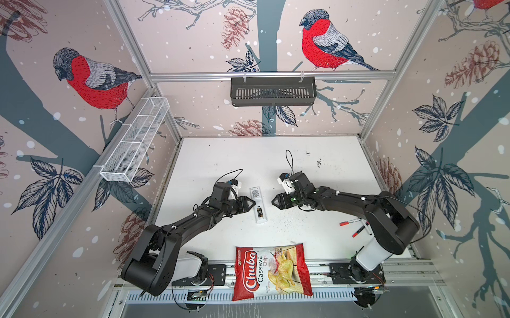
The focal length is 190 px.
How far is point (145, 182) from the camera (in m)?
0.962
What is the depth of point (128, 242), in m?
0.823
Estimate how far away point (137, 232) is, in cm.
88.1
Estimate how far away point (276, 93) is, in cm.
108.6
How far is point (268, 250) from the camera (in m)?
0.770
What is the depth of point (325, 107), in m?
1.137
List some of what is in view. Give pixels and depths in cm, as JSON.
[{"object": "black hanging wire basket", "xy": [245, 93], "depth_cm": 97.0}, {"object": "white mesh wire basket", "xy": [122, 165], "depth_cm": 72.0}, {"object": "red Chuba cassava chips bag", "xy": [262, 271], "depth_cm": 71.3}]
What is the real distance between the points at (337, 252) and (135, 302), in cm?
79.9
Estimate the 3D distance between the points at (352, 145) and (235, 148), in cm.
73.3
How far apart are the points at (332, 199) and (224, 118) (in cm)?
83.0
